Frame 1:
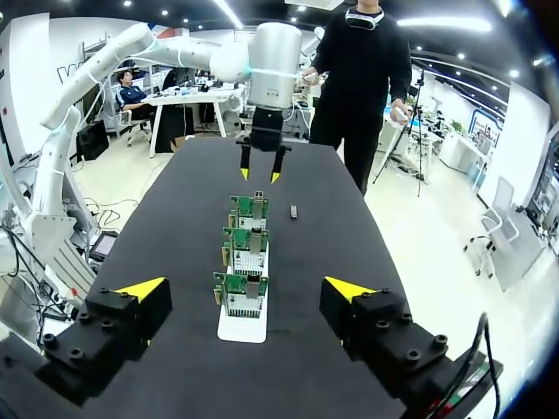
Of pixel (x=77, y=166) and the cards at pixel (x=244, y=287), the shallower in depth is the cards at pixel (x=244, y=287).
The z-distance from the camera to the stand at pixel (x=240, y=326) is 31.0 cm.
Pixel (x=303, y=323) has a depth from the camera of 32.8 cm.
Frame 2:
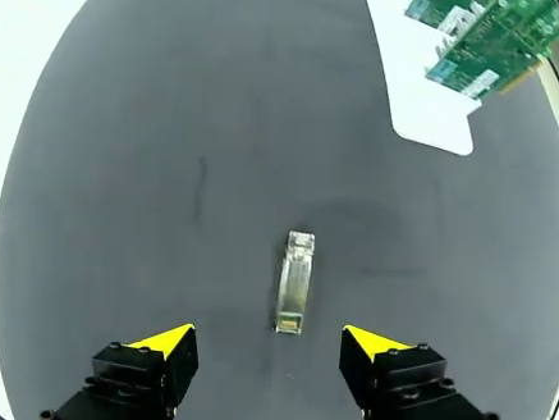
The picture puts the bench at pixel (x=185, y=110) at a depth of 16.3 cm.
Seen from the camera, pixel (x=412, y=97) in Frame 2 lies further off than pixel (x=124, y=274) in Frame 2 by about 4.5 cm.
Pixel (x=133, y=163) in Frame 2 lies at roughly 15.2 cm from the camera.
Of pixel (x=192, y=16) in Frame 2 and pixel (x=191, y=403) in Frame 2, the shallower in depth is pixel (x=191, y=403) in Frame 2.
